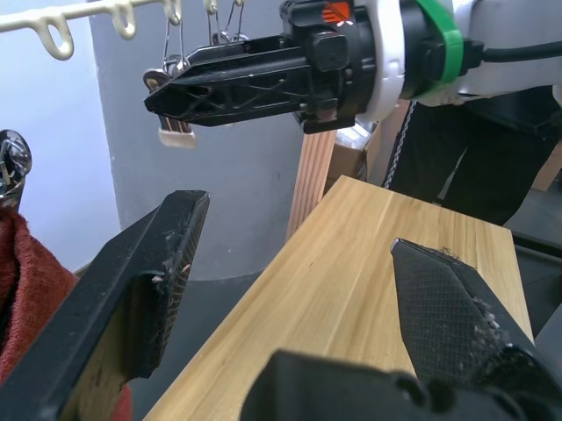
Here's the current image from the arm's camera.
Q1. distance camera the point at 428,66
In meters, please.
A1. roughly 0.160 m

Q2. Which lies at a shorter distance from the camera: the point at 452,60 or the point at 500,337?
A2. the point at 500,337

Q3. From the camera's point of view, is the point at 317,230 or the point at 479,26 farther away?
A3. the point at 317,230

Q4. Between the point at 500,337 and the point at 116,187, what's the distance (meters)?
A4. roughly 1.012 m

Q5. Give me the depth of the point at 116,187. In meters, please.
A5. roughly 0.943 m

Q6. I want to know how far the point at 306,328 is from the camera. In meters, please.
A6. roughly 0.324 m

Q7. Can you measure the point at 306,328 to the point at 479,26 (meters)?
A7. roughly 0.266 m

